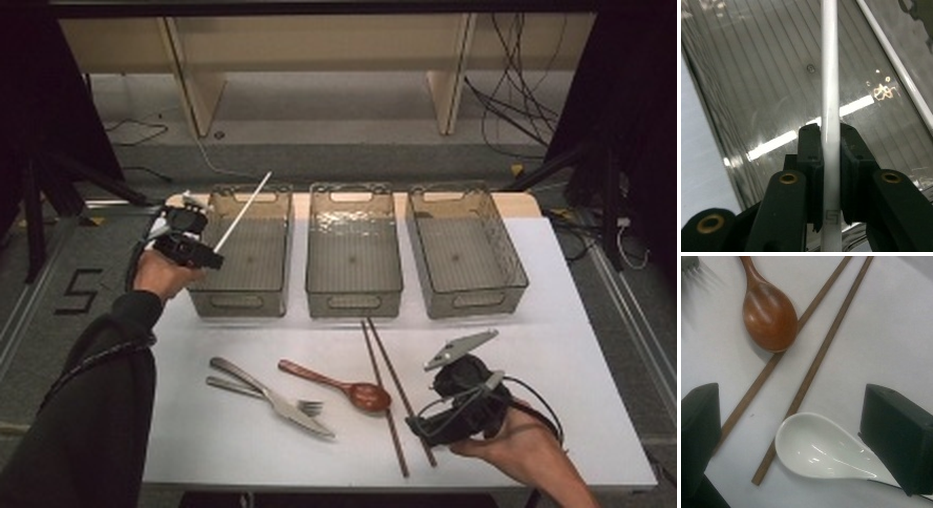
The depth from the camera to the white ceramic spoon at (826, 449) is one hundred sixty-three millimetres.
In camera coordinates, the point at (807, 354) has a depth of one hundred eighty-eight millimetres.
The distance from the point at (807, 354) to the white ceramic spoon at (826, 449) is seventy-five millimetres.
